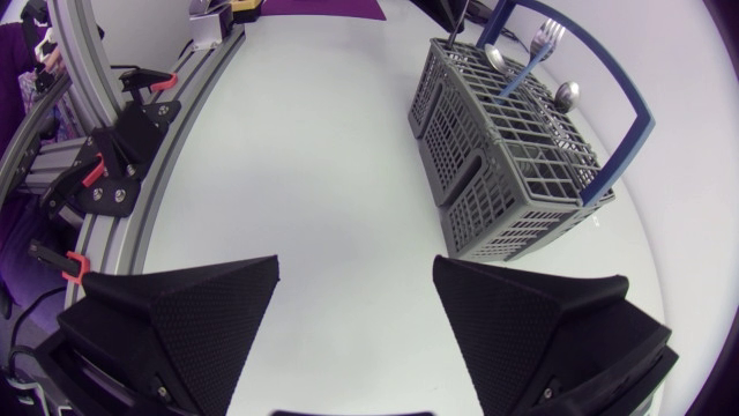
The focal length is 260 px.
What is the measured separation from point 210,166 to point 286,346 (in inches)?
7.99

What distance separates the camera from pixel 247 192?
249 millimetres

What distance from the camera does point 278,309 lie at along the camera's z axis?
194 mm

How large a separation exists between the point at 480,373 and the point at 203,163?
1.006 feet

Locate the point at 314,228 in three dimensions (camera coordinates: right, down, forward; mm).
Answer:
(-41, 31, 239)

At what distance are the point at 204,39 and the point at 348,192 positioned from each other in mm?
372

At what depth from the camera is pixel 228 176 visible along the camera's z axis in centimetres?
25.6

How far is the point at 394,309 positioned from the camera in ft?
0.679

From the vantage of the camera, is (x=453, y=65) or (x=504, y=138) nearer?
(x=504, y=138)

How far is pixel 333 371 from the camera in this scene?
0.172 meters

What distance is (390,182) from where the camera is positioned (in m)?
0.281

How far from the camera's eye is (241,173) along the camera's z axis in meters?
0.260

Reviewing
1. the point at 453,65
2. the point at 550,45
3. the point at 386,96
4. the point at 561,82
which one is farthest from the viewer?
the point at 561,82

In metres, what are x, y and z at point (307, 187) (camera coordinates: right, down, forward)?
(-0.052, -0.007, 0.262)

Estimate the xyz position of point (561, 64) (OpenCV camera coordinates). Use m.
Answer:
(0.649, -0.418, 0.573)

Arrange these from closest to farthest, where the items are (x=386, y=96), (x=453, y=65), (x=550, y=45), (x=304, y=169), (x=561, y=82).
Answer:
(x=550, y=45) → (x=453, y=65) → (x=304, y=169) → (x=386, y=96) → (x=561, y=82)

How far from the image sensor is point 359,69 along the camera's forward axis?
40.4 centimetres

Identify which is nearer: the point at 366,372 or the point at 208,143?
the point at 366,372

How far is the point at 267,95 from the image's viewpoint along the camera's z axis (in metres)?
0.337

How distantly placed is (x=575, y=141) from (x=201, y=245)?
1.232ft

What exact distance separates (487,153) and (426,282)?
12.5 centimetres

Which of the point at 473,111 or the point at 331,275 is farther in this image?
the point at 331,275

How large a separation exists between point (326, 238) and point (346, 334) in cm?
8.8
